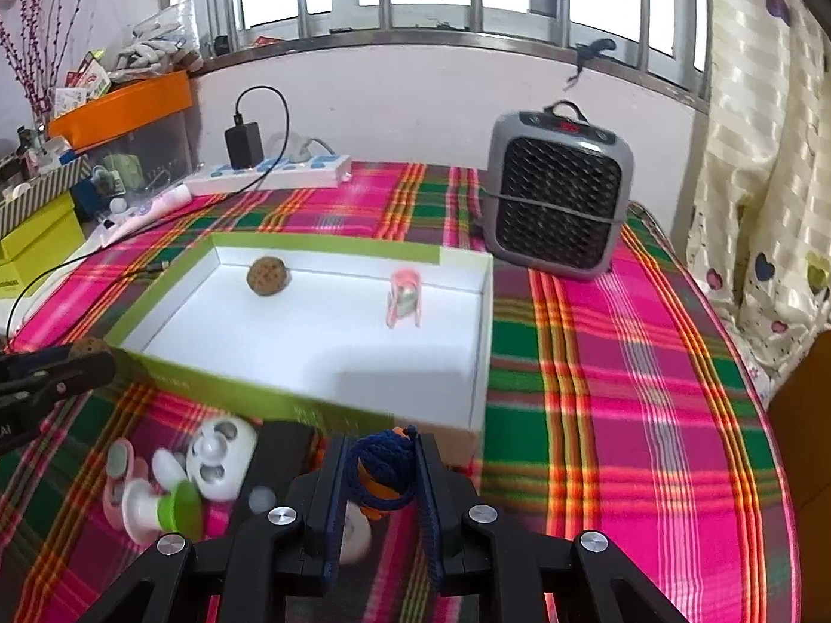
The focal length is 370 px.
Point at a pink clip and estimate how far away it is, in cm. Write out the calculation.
Position in the image: (404, 284)
Edge pixels: (403, 269), (403, 318)
Apparent span = 318 - 269 = 49 px
True span ≈ 3.5 cm
Depth = focal length × true span / apparent span = 370 × 3.5 / 49 = 26.4 cm
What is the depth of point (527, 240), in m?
0.268
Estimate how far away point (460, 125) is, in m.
0.491
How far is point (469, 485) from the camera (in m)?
0.093
